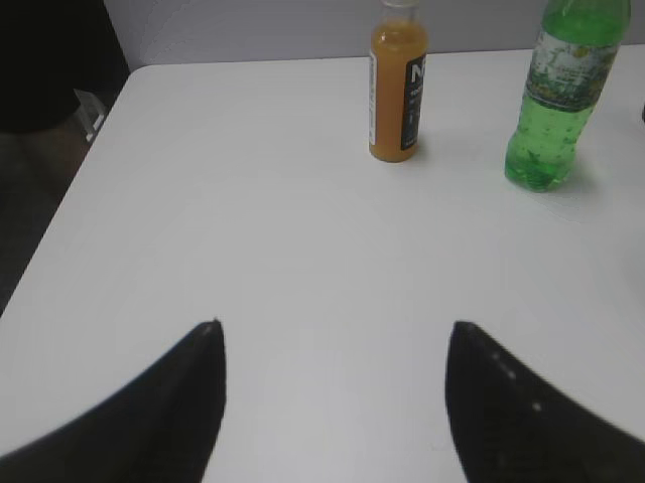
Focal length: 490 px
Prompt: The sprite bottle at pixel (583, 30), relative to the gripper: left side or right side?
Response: Right

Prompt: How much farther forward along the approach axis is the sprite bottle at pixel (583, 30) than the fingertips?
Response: 0.270m

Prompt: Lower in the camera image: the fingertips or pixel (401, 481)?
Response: Pixel (401, 481)

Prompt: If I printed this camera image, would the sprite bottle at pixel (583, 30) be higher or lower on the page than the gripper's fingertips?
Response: Higher

